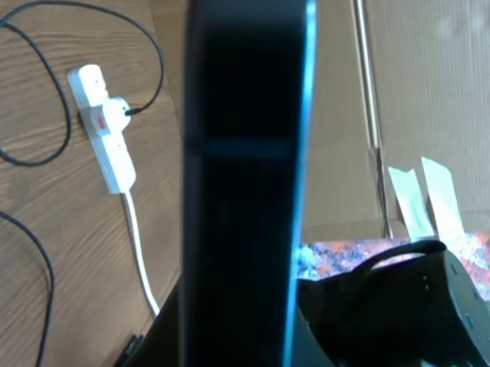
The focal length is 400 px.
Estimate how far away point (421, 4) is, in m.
0.759
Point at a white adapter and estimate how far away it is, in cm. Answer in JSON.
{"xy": [104, 109], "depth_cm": 57.5}
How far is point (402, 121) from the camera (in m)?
0.832
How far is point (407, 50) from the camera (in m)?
0.788
